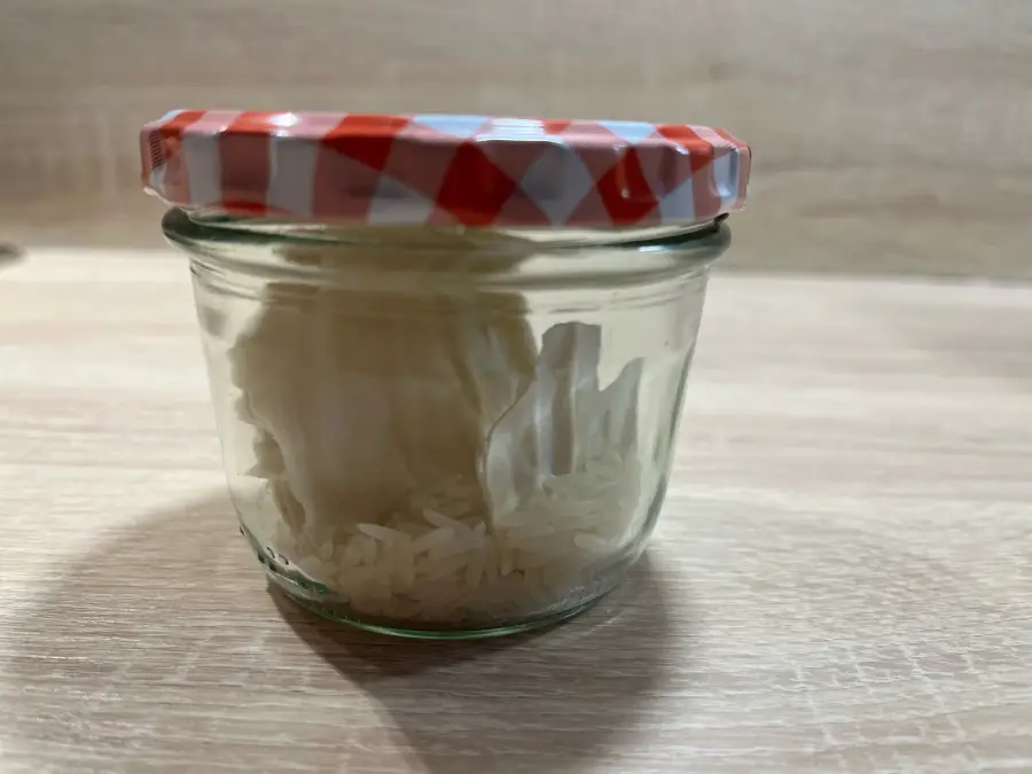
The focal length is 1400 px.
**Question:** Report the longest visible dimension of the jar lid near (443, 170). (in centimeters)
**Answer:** 8.0 centimeters.

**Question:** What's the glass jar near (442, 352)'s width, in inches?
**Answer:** 3.4 inches.

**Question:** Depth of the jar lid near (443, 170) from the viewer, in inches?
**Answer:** 7.2 inches.

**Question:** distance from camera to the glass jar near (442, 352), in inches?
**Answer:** 8.2 inches.

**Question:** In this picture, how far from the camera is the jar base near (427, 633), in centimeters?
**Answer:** 21.7 centimeters.

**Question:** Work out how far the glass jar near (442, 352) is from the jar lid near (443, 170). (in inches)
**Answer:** 1.3 inches.

